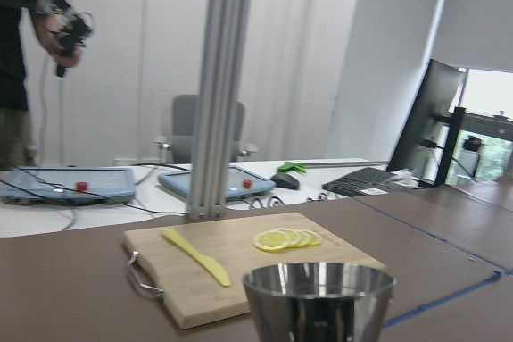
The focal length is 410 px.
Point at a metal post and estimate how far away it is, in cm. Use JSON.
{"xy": [225, 33], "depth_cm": 63.1}
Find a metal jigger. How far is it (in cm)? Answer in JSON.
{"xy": [318, 312], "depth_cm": 18.0}
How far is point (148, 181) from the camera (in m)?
1.224
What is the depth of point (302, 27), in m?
2.624
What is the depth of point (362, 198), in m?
1.022
